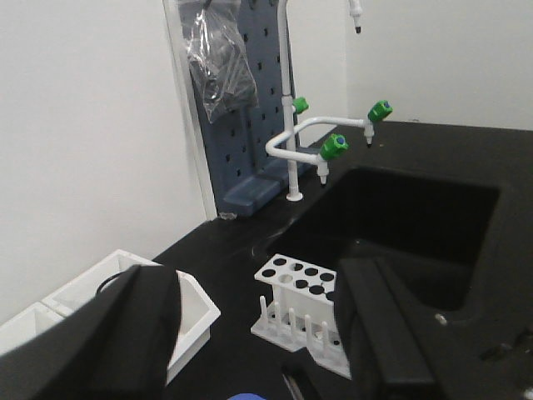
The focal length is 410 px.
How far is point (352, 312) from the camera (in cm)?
10.0
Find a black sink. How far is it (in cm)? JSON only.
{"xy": [415, 217], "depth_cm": 115.4}
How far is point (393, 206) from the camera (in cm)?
118.0
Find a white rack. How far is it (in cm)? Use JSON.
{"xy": [298, 302], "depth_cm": 64.6}
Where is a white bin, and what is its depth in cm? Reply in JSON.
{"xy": [196, 312], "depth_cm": 68.6}
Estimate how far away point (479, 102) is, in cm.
140.2
